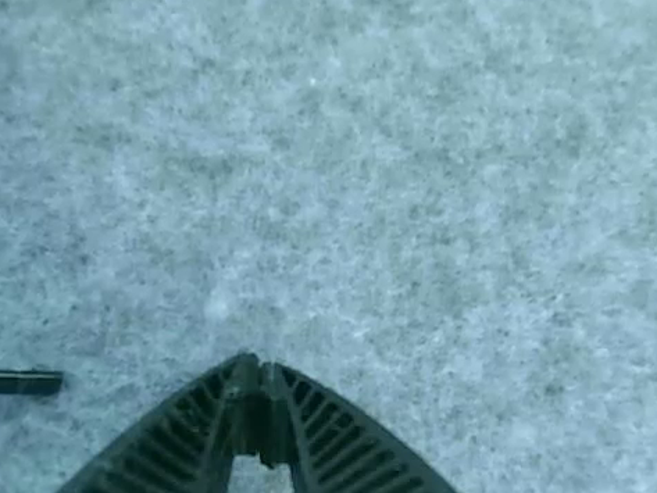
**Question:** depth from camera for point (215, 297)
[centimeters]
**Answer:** 13.1 cm

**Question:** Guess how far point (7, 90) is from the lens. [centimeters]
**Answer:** 13.4 cm

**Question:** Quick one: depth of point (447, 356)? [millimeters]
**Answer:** 134 mm

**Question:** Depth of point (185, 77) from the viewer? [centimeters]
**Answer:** 13.7 cm

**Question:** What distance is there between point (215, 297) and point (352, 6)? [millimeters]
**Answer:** 72 mm

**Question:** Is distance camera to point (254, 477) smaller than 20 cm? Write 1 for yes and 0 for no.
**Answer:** 1

